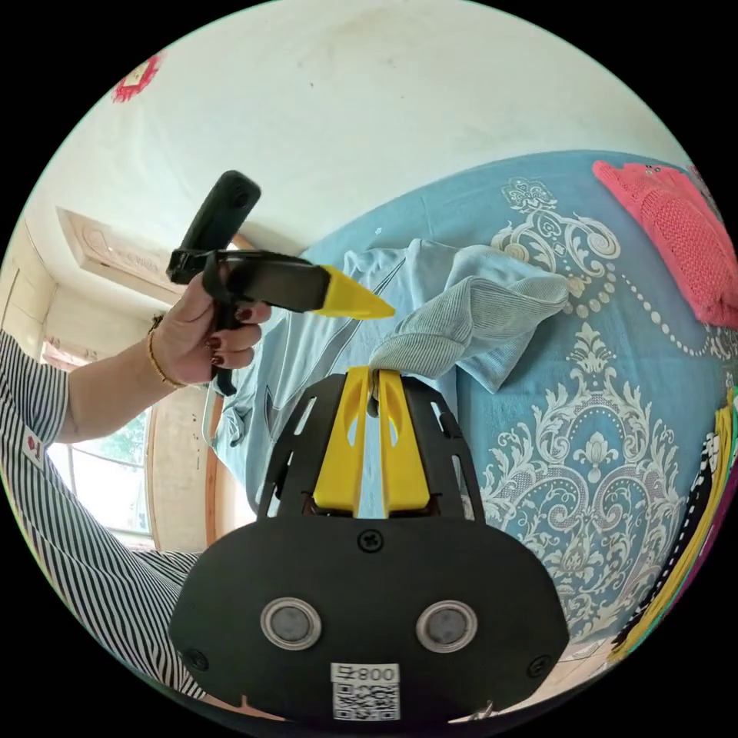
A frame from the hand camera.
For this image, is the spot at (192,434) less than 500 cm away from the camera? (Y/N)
Y
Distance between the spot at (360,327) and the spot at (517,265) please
0.368 m
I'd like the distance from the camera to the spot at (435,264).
0.412 m
